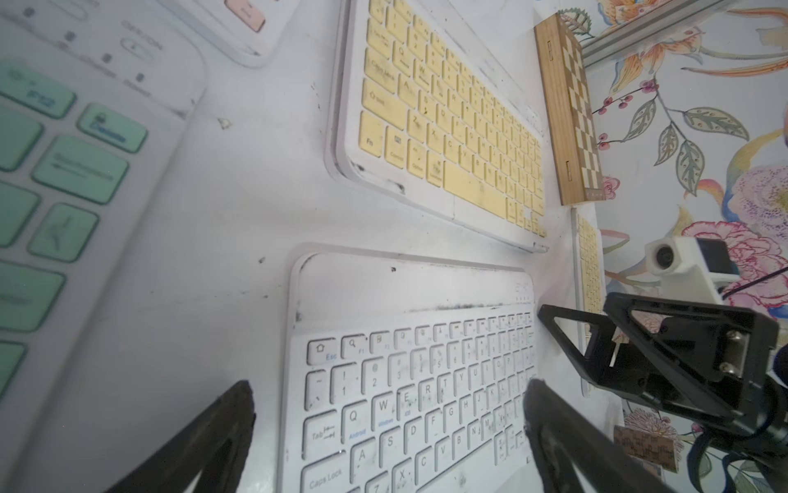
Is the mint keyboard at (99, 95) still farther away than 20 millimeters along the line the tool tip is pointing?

yes

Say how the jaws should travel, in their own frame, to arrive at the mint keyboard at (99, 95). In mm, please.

88 millimeters to the left, 87 millimeters up, 31 millimeters forward

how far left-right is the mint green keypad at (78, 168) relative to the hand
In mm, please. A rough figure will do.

89 millimeters to the left

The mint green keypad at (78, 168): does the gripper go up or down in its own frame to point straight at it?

up

